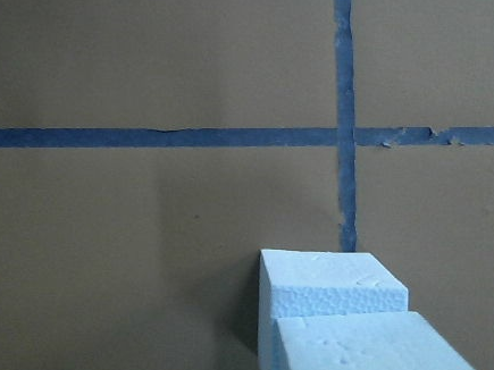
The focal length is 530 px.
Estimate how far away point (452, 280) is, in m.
0.29
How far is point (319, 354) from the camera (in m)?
0.20
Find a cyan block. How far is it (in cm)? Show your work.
Position in the image: (366, 350)
Opposite edges: (279, 349), (452, 349)
Size in pixels = 452 - 279 = 173 px
True size: about 6.7 cm
Depth = focal length * true size / size in pixels = 530 * 6.7 / 173 = 20.5 cm
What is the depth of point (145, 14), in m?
0.27
